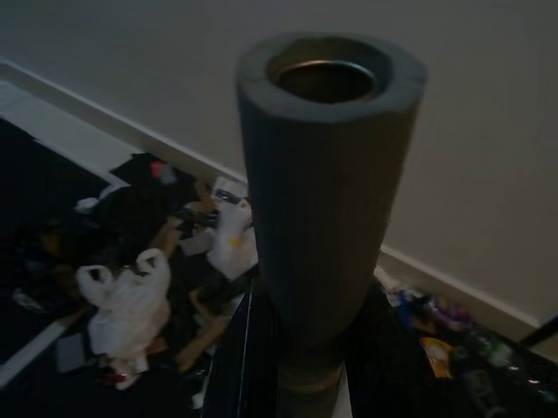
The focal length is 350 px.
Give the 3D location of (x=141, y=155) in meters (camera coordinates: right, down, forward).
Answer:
(-0.389, -0.141, 1.043)

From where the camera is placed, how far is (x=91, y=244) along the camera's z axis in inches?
30.14

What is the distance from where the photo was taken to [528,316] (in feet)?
2.335

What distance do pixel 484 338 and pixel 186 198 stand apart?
2.493 ft

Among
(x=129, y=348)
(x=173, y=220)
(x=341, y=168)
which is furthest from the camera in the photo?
(x=173, y=220)

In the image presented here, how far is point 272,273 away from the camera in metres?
0.070

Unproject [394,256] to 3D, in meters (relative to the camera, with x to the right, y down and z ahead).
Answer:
(0.268, 0.118, 0.790)

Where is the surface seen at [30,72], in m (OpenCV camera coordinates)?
(-0.774, -0.417, 1.136)

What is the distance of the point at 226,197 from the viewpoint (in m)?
0.921

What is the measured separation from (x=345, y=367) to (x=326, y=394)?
0.018m

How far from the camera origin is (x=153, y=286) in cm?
69.1

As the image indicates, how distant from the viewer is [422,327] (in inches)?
29.41

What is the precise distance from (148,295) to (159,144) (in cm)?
47.3

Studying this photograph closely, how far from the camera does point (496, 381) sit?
679mm

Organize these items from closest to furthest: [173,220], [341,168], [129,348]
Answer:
1. [341,168]
2. [129,348]
3. [173,220]

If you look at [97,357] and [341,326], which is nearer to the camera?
[341,326]

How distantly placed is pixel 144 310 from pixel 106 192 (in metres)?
0.400

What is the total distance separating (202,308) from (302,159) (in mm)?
718

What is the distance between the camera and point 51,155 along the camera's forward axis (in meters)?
1.011

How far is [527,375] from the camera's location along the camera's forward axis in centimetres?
67.6

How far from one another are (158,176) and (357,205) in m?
0.986

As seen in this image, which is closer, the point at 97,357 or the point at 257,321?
the point at 257,321

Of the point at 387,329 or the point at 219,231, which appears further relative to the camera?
the point at 219,231
